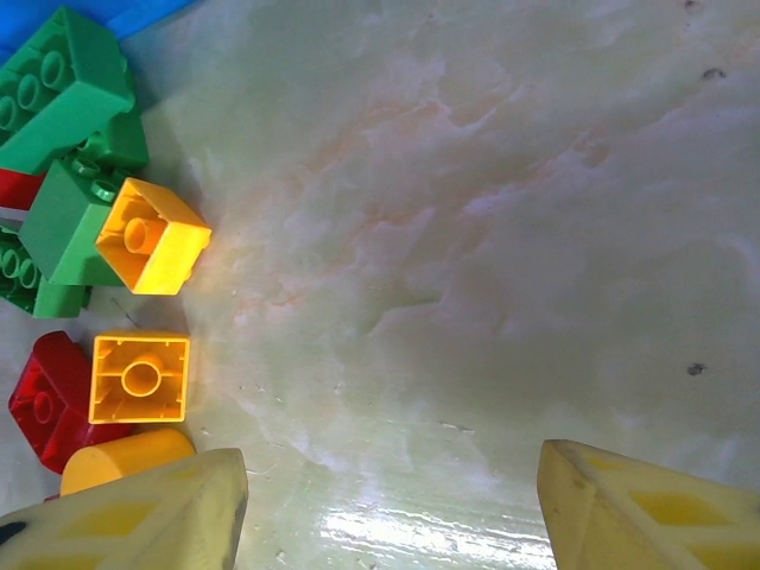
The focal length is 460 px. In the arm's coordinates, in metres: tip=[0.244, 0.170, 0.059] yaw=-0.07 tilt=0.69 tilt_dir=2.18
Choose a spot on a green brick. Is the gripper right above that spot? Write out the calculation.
Green brick: pixel (69, 210)
Where the gripper would land: (466, 421)
Error right in the image: about -0.141 m
Error up in the image: about 0.074 m
Image right, in the arm's axes = (cos(yaw), sin(yaw)) = (cos(-0.07), sin(-0.07)) = (0.998, -0.070)
Image up, in the arm's axes = (-sin(yaw), cos(yaw)) = (0.070, 0.998)
Move = error right * image right + error up * image up = -0.141 * (0.998, -0.070) + 0.074 * (0.070, 0.998) = (-0.136, 0.084) m
Goal = tip + move = (0.244, 0.170) + (-0.136, 0.084) = (0.108, 0.254) m
Length of the move = sqrt((-0.136)^2 + 0.084^2) = 0.160 m
Lined up (within 0.02 m)? 0.160 >= 0.02, so no
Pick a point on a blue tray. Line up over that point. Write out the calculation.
Blue tray: pixel (140, 17)
Where the gripper would land: (466, 421)
Error right in the image: about -0.113 m
Error up in the image: about 0.147 m
Image right, in the arm's axes = (cos(yaw), sin(yaw)) = (cos(-0.07), sin(-0.07)) = (0.998, -0.070)
Image up, in the arm's axes = (-sin(yaw), cos(yaw)) = (0.070, 0.998)
Move = error right * image right + error up * image up = -0.113 * (0.998, -0.070) + 0.147 * (0.070, 0.998) = (-0.102, 0.155) m
Goal = tip + move = (0.244, 0.170) + (-0.102, 0.155) = (0.142, 0.325) m
Length of the move = sqrt((-0.102)^2 + 0.155^2) = 0.186 m
Already lined up (within 0.02 m)? 0.186 >= 0.02, so no
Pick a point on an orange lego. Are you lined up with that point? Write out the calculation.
Orange lego: pixel (151, 240)
Where the gripper would land: (466, 421)
Error right in the image: about -0.110 m
Error up in the image: about 0.062 m
Image right, in the arm's axes = (cos(yaw), sin(yaw)) = (cos(-0.07), sin(-0.07)) = (0.998, -0.070)
Image up, in the arm's axes = (-sin(yaw), cos(yaw)) = (0.070, 0.998)
Move = error right * image right + error up * image up = -0.110 * (0.998, -0.070) + 0.062 * (0.070, 0.998) = (-0.105, 0.070) m
Goal = tip + move = (0.244, 0.170) + (-0.105, 0.070) = (0.139, 0.240) m
Length of the move = sqrt((-0.105)^2 + 0.070^2) = 0.126 m
Lined up (within 0.02 m)? 0.126 >= 0.02, so no
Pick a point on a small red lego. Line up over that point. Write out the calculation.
Small red lego: pixel (49, 404)
Where the gripper would land: (466, 421)
Error right in the image: about -0.177 m
Error up in the image: about -0.001 m
Image right, in the arm's axes = (cos(yaw), sin(yaw)) = (cos(-0.07), sin(-0.07)) = (0.998, -0.070)
Image up, in the arm's axes = (-sin(yaw), cos(yaw)) = (0.070, 0.998)
Move = error right * image right + error up * image up = -0.177 * (0.998, -0.070) + (-0.001) * (0.070, 0.998) = (-0.177, 0.011) m
Goal = tip + move = (0.244, 0.170) + (-0.177, 0.011) = (0.067, 0.181) m
Length of the move = sqrt((-0.177)^2 + 0.011^2) = 0.177 m
Already lined up (within 0.02 m)? 0.177 >= 0.02, so no
